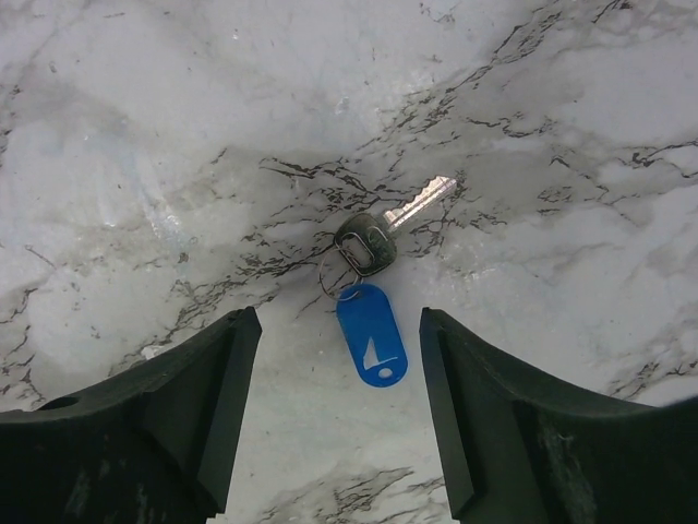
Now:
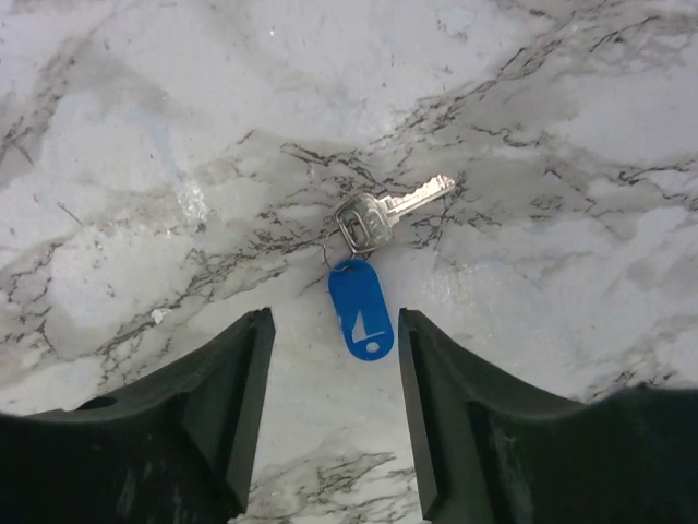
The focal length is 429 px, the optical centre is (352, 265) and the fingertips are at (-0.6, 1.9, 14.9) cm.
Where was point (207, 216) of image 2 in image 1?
[188, 245]
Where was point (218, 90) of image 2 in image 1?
[183, 106]
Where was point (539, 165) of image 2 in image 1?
[544, 155]
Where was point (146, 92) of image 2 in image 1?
[104, 116]
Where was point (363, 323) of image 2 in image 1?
[375, 349]
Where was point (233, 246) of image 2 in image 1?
[220, 273]
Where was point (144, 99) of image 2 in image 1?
[103, 124]
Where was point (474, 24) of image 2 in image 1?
[462, 4]
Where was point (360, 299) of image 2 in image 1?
[370, 325]
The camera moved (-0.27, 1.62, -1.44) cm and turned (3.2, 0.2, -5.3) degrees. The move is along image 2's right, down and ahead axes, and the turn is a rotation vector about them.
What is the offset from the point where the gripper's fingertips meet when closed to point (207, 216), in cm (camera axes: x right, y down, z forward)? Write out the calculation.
Same point in image 1: (188, 245)
Lens distortion: small
Without the rotation = (188, 245) rotated by (-3.2, -0.2, 5.3) degrees = (188, 254)
Disparity in y = 254 − 216 = 38 px
Pixels from centre = 254 − 265 = -11 px
Depth = (focal length × move down − pixels from centre × move ahead) ÷ disparity = (429 × 1.62 − (-11) × (-1.44)) ÷ 38 = (694.98 − 15.84) ÷ 38 = 679.14 ÷ 38 = 17.9 cm
Right of the camera = (x − centre x) × depth ÷ focal length = (207 − 352) × 17.9 ÷ 429 = -6.1 cm
Down from the camera = (y − centre y) × depth ÷ focal length = (216 − 265) × 17.9 ÷ 429 = -2.0 cm
From the fingertips = (right, down, depth) − fingertips = (-6.1, -2.0, 17.9) − (-0.6, 1.9, 14.9) = (-5.5, -3.9, 3.0) cm
If I closed now, would that point be between the fingertips? no
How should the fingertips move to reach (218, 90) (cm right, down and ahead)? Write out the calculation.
Same point in image 1: (183, 106)
Lens distortion: small
Without the rotation = (183, 106) rotated by (-3.2, -0.2, 5.3) degrees = (199, 118)
Disparity in y = 118 − 90 = 28 px
Pixels from centre = 118 − 265 = -147 px
Depth = (focal length × move down − pixels from centre × move ahead) ÷ disparity = (429 × 1.62 − (-147) × (-1.44)) ÷ 28 = (694.98 − 211.68) ÷ 28 = 483.3 ÷ 28 = 17.3 cm
Right of the camera = (x − centre x) × depth ÷ focal length = (218 − 352) × 17.3 ÷ 429 = -5.4 cm
Down from the camera = (y − centre y) × depth ÷ focal length = (90 − 265) × 17.3 ÷ 429 = -7.1 cm
From the fingertips = (right, down, depth) − fingertips = (-5.4, -7.1, 17.3) − (-0.6, 1.9, 14.9) = (-4.8, -9.0, 2.4) cm
If I closed now, would that point be between the fingertips? no
